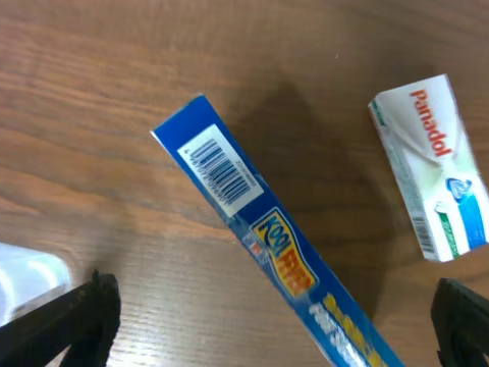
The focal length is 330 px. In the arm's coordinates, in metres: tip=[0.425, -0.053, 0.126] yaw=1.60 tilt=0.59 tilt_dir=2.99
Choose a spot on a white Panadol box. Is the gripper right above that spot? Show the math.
White Panadol box: at (440, 168)
Spot straight below the gripper: (252, 261)
Offset right in the picture ≈ 0.122 m
Offset up in the picture ≈ 0.061 m
Picture right, in the arm's axes = (cos(yaw), sin(yaw)) = (cos(1.60), sin(1.60)) = (-0.029, 1.000)
Picture up, in the arm's axes = (-sin(yaw), cos(yaw)) = (-1.000, -0.029)
Move = offset right · picture right + offset up · picture up = 0.122 · (-0.029, 1.000) + 0.061 · (-1.000, -0.029) = (-0.065, 0.120) m
Target = tip + move = (0.425, -0.053) + (-0.065, 0.120) = (0.360, 0.067) m
Length of the move = √((-0.065)² + 0.120²) = 0.136 m
Lined up (within 0.02 m)? 0.136 ≥ 0.02, so no
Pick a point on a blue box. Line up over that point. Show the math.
Blue box: at (259, 245)
Spot straight below the gripper: (252, 261)
Offset right in the picture ≈ -0.002 m
Offset up in the picture ≈ 0.015 m
Picture right, in the arm's axes = (cos(yaw), sin(yaw)) = (cos(1.60), sin(1.60)) = (-0.029, 1.000)
Picture up, in the arm's axes = (-sin(yaw), cos(yaw)) = (-1.000, -0.029)
Move = offset right · picture right + offset up · picture up = -0.002 · (-0.029, 1.000) + 0.015 · (-1.000, -0.029) = (-0.015, -0.002) m
Target = tip + move = (0.425, -0.053) + (-0.015, -0.002) = (0.410, -0.055) m
Length of the move = √((-0.015)² + (-0.002)²) = 0.015 m
Lined up to begin with (within 0.02 m)? 0.015 < 0.02, so yes
